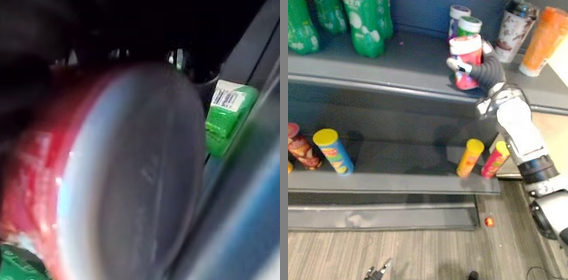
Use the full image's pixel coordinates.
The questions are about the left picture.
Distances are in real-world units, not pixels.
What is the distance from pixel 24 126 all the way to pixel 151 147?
0.108 feet

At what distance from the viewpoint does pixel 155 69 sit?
68 millimetres

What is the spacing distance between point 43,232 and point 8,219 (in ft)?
0.04

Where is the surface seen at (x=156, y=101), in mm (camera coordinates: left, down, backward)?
(-4, -10, -68)

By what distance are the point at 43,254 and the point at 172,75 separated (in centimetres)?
5.8

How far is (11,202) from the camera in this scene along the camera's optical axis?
0.06m

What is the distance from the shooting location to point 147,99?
0.214 ft

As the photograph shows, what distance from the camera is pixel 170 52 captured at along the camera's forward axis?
0.270 feet

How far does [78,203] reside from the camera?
0.06 m

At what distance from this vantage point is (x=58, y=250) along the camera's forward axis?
57 millimetres

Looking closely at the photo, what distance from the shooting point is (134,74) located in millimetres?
63

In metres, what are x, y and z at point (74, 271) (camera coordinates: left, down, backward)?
(0.016, 0.033, -0.059)

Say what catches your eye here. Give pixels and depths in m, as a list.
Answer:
- red gum tub [112,185]: 0.061 m

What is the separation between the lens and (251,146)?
0.244ft
